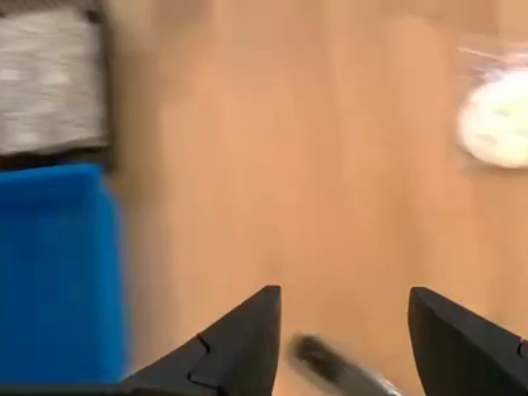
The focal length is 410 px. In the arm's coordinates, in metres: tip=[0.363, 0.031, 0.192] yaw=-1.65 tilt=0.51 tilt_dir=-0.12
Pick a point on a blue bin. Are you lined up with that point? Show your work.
Blue bin: at (18, 310)
Where the gripper would land: (314, 301)
Error right in the image ≈ -0.214 m
Error up in the image ≈ -0.005 m
Image right, in the arm's axes = (cos(yaw), sin(yaw)) = (cos(-1.65), sin(-1.65)) = (-0.079, -0.997)
Image up, in the arm's axes = (-sin(yaw), cos(yaw)) = (0.997, -0.079)
Move = error right × image right + error up × image up = -0.214 × (-0.079, -0.997) + (-0.005) × (0.997, -0.079) = (0.012, 0.214) m
Target = tip + move = (0.363, 0.031) + (0.012, 0.214) = (0.375, 0.245) m
Distance to move = √(0.012² + 0.214²) = 0.214 m
Lined up (within 0.02 m)? 0.214 ≥ 0.02, so no
